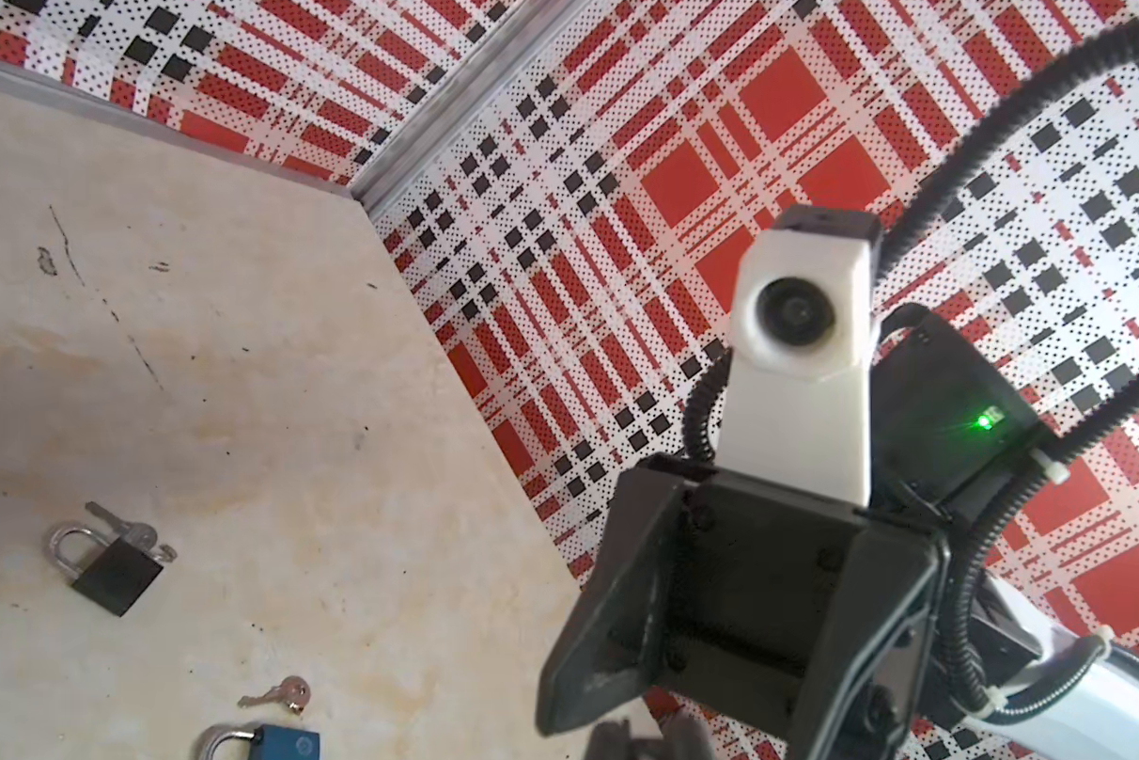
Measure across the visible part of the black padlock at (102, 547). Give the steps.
Actual size ≈ 5.1 cm
Edges: (74, 522), (147, 588)
Size in the image = √((147 − 74)² + (588 − 522)²) = 98 px
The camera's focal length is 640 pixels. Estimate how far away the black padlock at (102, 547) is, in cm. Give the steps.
Distance = focal length × actual size / size in the image = 640 × 5.1 / 98 = 33.3 cm
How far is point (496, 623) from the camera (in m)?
0.579
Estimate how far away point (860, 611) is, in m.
0.150
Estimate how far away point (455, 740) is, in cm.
47.4
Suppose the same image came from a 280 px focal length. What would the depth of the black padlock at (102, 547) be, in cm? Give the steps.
Distance = focal length × actual size / size in the image = 280 × 5.1 / 98 = 14.6 cm
